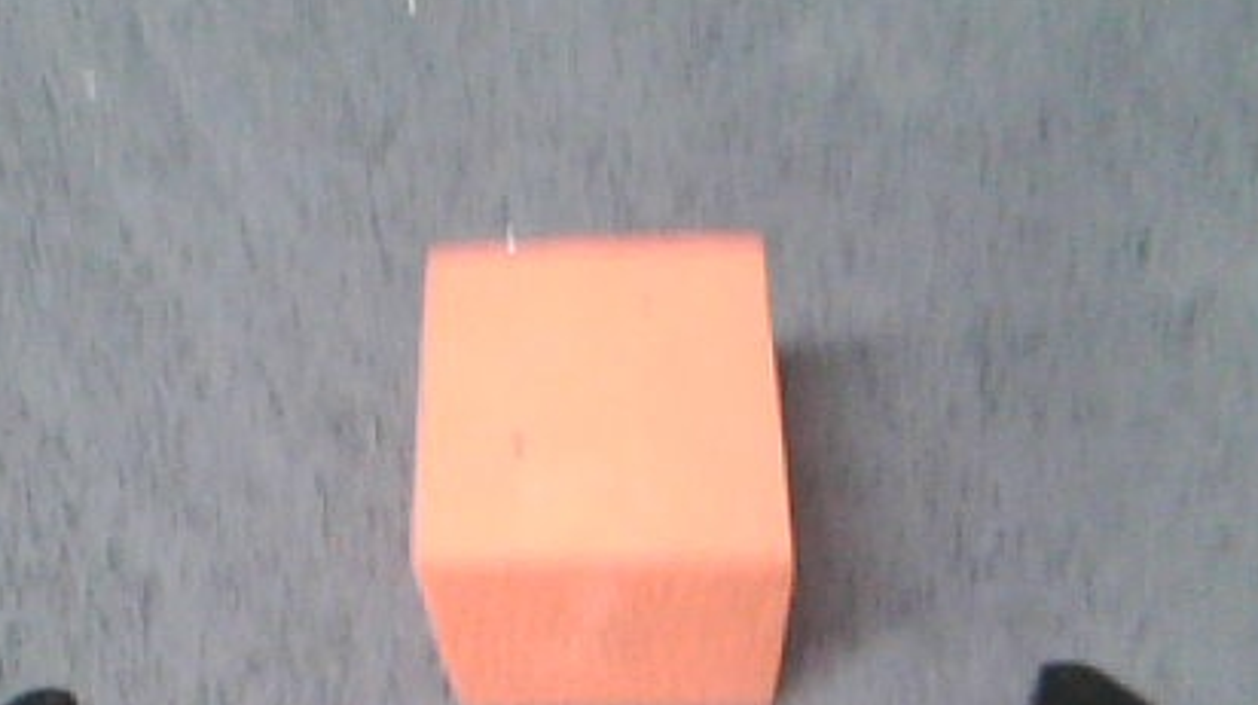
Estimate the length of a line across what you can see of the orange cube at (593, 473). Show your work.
Real span ≈ 5.9 cm
Edges: (416, 473), (783, 473)
Apparent span = 783 - 416 = 367 px
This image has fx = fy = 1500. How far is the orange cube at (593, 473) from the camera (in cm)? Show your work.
Distance = focal length * real span / apparent span = 1500 * 5.9 / 367 = 24.1 cm
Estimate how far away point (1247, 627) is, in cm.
28.2
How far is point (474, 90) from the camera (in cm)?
37.8
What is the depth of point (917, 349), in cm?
32.3
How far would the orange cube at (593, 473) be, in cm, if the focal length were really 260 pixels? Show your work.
Distance = focal length * real span / apparent span = 260 * 5.9 / 367 = 4.2 cm
